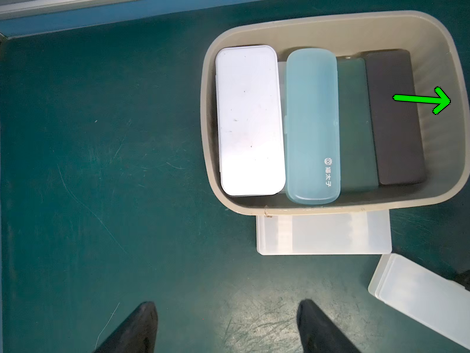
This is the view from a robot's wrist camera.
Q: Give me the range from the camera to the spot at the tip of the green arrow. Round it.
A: approx. 0.27 m
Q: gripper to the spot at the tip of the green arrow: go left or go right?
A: right
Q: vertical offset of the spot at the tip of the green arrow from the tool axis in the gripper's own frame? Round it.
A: up: 0.06 m
